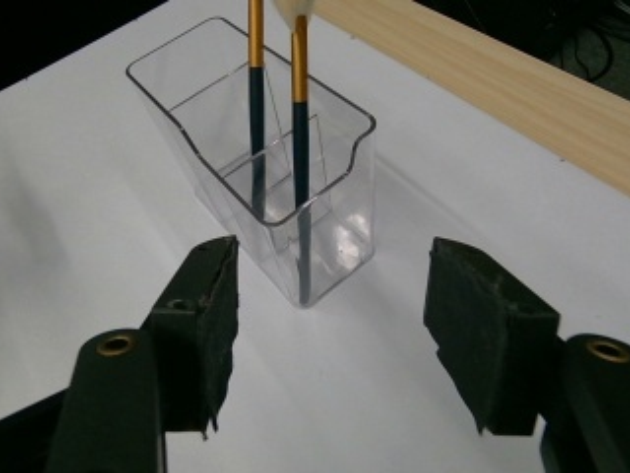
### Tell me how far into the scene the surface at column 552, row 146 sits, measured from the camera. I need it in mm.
around 323 millimetres

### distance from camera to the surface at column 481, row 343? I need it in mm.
around 79 millimetres

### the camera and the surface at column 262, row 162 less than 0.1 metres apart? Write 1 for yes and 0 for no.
0

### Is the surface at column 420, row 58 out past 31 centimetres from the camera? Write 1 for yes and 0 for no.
1

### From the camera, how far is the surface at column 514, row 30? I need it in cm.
around 132.8 centimetres

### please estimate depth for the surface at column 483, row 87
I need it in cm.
around 36.1 centimetres

